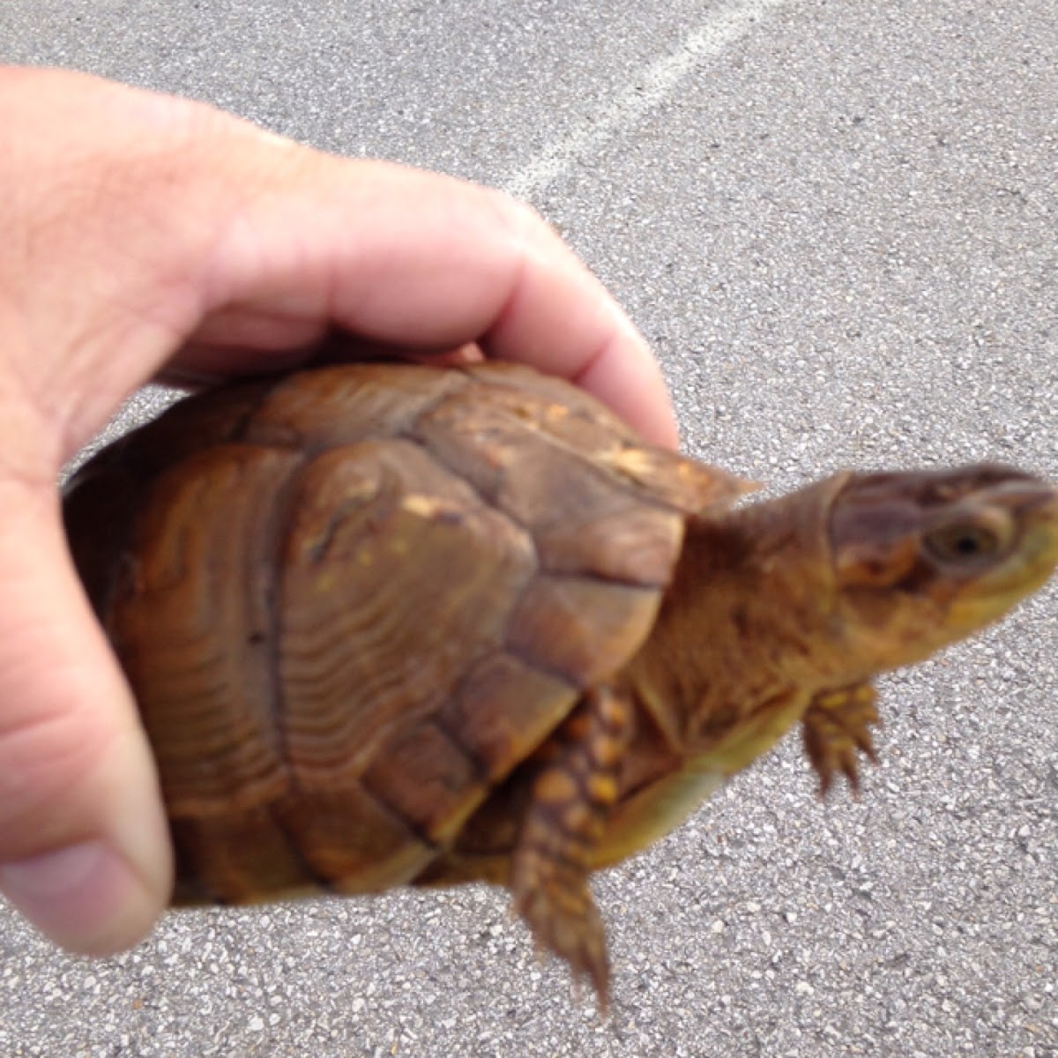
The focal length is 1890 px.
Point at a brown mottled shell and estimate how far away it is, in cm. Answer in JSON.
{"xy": [367, 602], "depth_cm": 30.6}
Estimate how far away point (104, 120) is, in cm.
33.9
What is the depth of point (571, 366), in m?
0.396
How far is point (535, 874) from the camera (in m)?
0.296
